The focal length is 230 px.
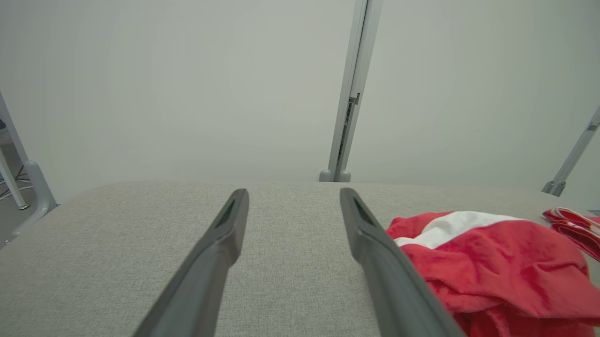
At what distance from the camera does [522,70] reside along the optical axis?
0.74m

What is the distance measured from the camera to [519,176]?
36.50 inches

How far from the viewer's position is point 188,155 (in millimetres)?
759

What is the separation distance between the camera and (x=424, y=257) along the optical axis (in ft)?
0.64

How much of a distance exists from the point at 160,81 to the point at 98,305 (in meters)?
0.63

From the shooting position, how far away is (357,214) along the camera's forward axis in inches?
3.41

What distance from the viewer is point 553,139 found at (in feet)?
2.84

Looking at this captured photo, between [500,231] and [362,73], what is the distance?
0.62 m

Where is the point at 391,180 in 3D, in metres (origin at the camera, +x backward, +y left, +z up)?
(-0.870, -0.349, -0.008)

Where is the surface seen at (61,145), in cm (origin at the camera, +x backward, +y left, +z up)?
(-69.9, 75.9, 10.4)

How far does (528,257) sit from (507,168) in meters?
0.98

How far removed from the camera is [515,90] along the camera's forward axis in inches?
30.05

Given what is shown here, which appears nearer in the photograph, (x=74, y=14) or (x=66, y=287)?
(x=66, y=287)

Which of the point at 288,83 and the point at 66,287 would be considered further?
the point at 288,83

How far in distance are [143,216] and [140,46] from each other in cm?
53.5

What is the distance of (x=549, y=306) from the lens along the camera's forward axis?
146 mm

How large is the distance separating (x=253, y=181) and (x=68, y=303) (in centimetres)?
30.4

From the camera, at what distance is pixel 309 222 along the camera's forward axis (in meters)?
0.34

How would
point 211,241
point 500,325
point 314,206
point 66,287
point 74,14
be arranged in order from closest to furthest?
point 211,241 < point 500,325 < point 66,287 < point 314,206 < point 74,14

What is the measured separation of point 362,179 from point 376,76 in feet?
1.16

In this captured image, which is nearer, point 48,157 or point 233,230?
point 233,230

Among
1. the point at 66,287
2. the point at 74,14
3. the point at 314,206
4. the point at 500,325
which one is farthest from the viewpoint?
the point at 74,14

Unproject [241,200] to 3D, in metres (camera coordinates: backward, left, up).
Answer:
(-0.095, 0.024, -0.009)
